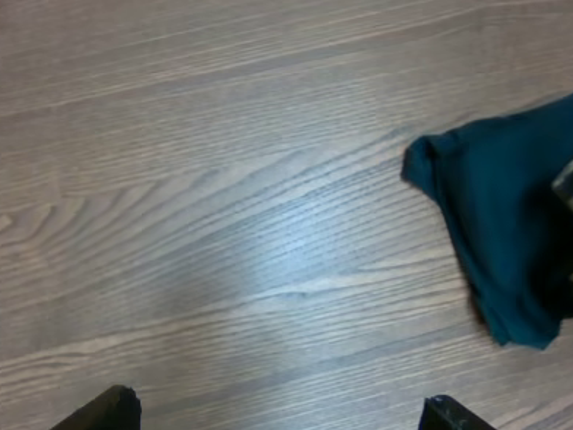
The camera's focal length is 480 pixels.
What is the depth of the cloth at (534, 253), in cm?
44.3
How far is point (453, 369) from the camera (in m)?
0.435
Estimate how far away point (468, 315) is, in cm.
44.1
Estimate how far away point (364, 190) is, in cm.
44.5
